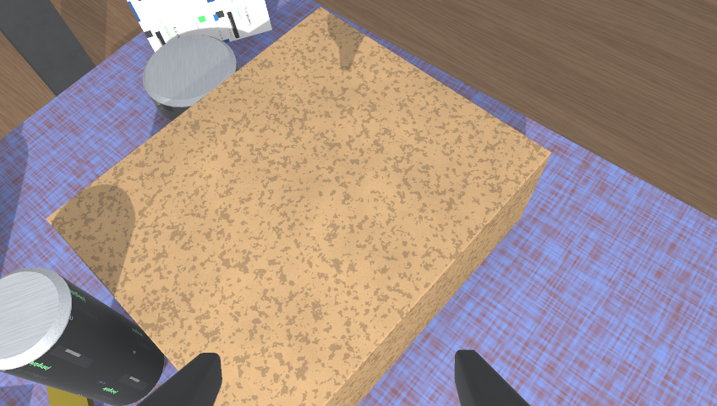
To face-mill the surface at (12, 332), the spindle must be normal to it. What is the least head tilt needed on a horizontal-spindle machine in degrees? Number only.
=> 90
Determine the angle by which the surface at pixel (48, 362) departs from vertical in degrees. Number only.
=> 0
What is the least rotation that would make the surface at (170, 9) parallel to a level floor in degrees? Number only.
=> 90
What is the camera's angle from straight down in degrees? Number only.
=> 29
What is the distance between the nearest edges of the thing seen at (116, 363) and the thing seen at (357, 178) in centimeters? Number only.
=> 0.8
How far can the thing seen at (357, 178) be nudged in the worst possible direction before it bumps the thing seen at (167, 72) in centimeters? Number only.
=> 4.9
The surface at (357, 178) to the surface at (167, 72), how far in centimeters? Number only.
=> 23.8
